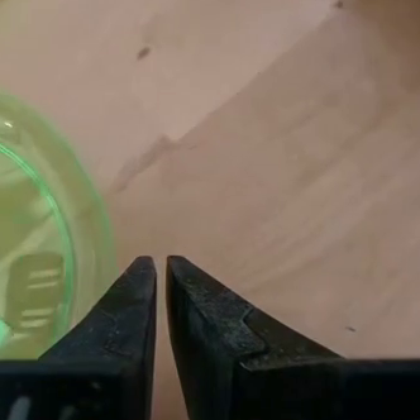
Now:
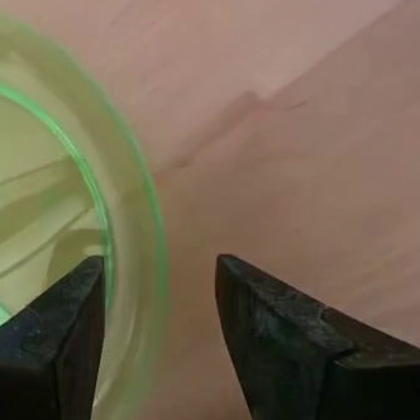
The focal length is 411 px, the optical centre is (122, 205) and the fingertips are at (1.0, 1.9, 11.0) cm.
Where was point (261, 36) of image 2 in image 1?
[168, 99]
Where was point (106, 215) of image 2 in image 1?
[66, 227]
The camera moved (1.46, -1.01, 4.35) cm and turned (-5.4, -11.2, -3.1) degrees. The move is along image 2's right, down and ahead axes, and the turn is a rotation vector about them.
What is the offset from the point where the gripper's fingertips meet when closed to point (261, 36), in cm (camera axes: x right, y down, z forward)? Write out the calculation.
Match in image 1: (168, 99)
Lens distortion: small
Without the rotation = (168, 99) rotated by (5.4, 11.2, 3.1) degrees = (262, 56)
Shift in y = 56 - 36 = 20 px
Pixels from centre = 56 - 205 = -149 px
Depth = (focal length · move down - pixels from centre · move ahead) / shift = (411 · (-1.01) - (-149) · 4.35) / 20 = (-415.11 - (-648.15)) / 20 = 233.04 / 20 = 11.7 cm
Right of the camera = (x - centre x) · depth / focal length = (261 - 122) · 11.7 / 411 = 4.0 cm
Down from the camera = (y - centre y) · depth / focal length = (36 - 205) · 11.7 / 411 = -4.8 cm
From the fingertips = (right, down, depth) - fingertips = (4.0, -4.8, 11.7) - (1.0, 1.9, 11.0) = (3.0, -6.7, 0.7) cm
Between the fingers? no
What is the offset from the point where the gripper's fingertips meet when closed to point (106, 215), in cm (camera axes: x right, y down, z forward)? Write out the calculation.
Match in image 1: (66, 227)
Lens distortion: small
Without the rotation = (66, 227) rotated by (5.4, 11.2, 3.1) degrees = (147, 187)
Shift in x = 147 - 106 = 41 px
Pixels from centre = 147 - 122 = 25 px
Depth = (focal length · move right - pixels from centre · move ahead) / shift = (411 · 1.46 - 25 · 4.35) / 41 = (600.06 - 108.75) / 41 = 491.31 / 41 = 12.0 cm
Right of the camera = (x - centre x) · depth / focal length = (106 - 122) · 12.0 / 411 = -0.5 cm
Down from the camera = (y - centre y) · depth / focal length = (215 - 205) · 12.0 / 411 = 0.3 cm
From the fingertips = (right, down, depth) - fingertips = (-0.5, 0.3, 12.0) - (1.0, 1.9, 11.0) = (-1.5, -1.6, 1.0) cm
Between the fingers? no
